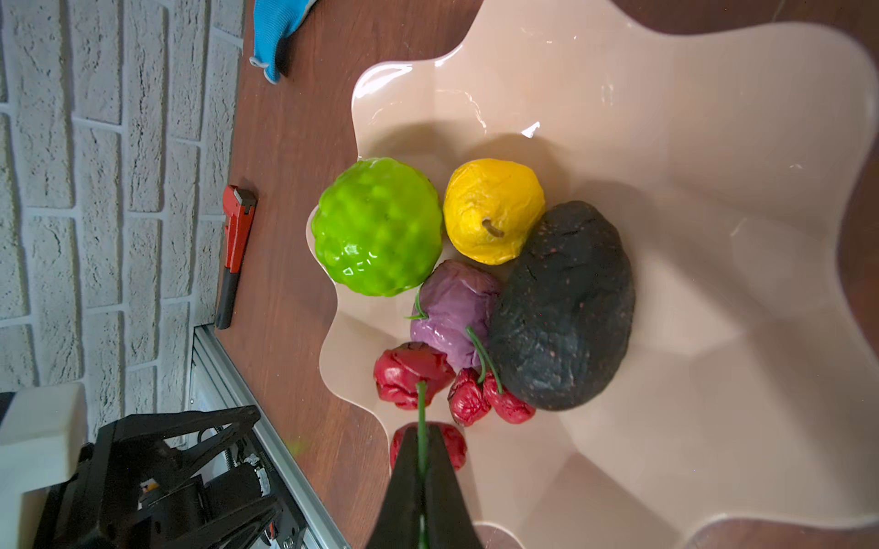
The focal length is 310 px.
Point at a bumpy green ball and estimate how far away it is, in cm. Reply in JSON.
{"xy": [377, 223], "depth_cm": 15.0}
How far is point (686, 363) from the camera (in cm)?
12.8
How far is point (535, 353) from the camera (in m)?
0.130
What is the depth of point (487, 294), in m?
0.170
